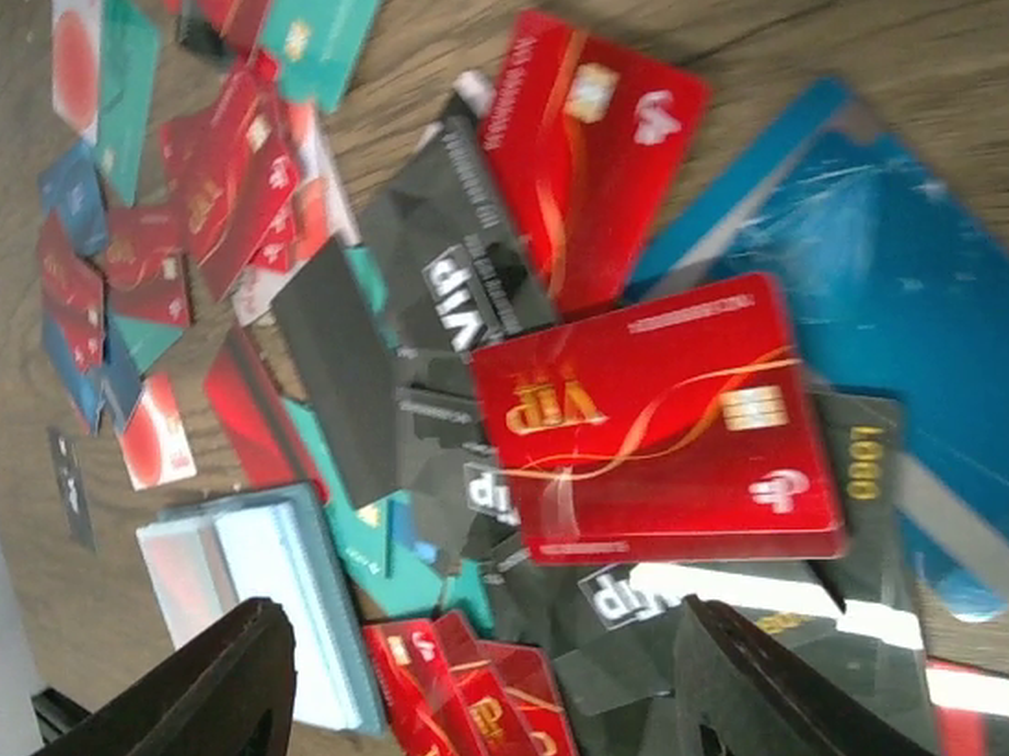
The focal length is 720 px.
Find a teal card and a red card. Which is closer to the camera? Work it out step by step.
Teal card: pixel (131, 43), depth: about 30.6 cm
Red card: pixel (590, 126), depth: about 16.4 cm
Comparison: 16.4 < 30.6
Closer to the camera: red card
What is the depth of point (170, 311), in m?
0.332
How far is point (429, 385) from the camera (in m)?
0.219
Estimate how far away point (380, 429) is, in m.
0.242
